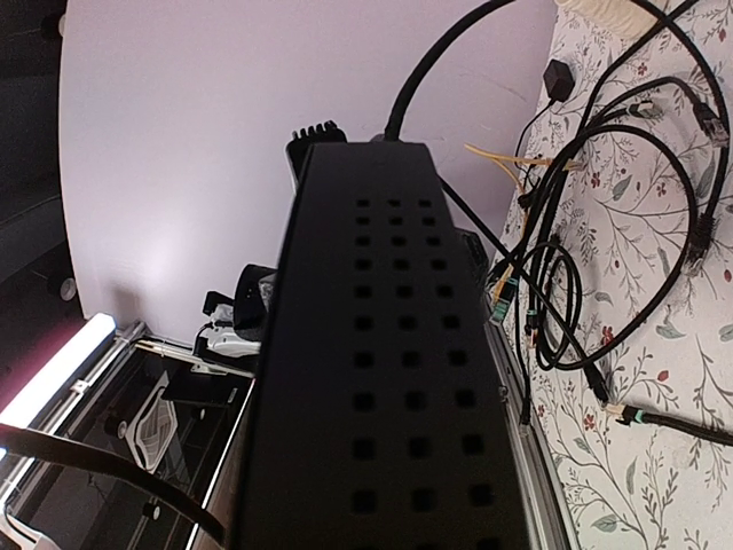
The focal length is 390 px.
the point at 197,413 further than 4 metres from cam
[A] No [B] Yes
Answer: B
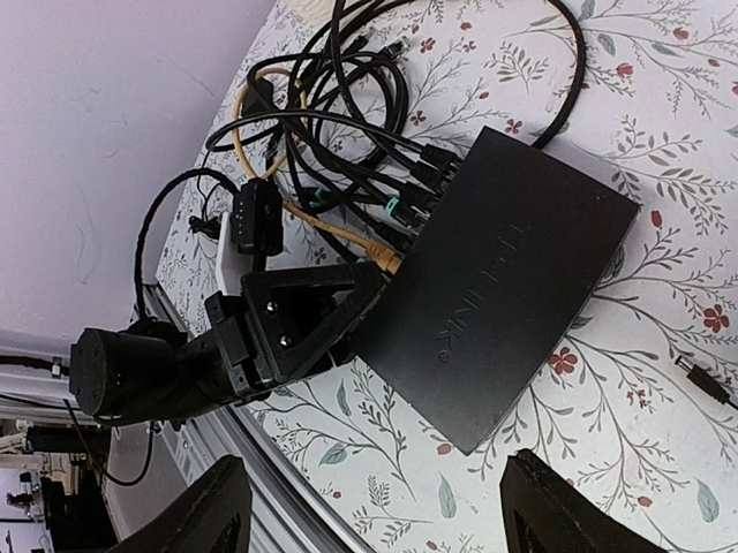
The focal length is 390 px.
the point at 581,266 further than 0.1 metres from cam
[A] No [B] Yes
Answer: B
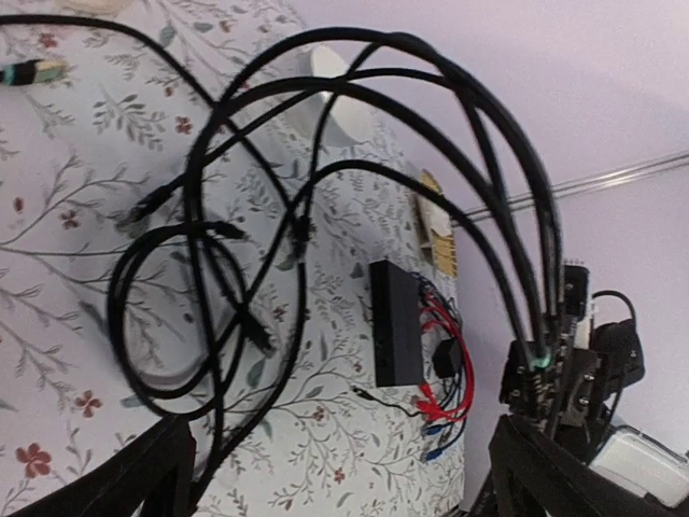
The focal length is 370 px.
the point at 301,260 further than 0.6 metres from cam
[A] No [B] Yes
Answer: A
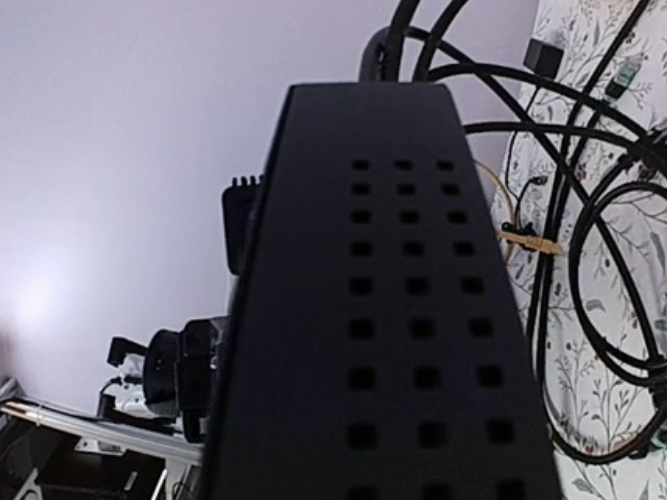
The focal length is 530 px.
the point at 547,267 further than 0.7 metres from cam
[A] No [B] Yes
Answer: A
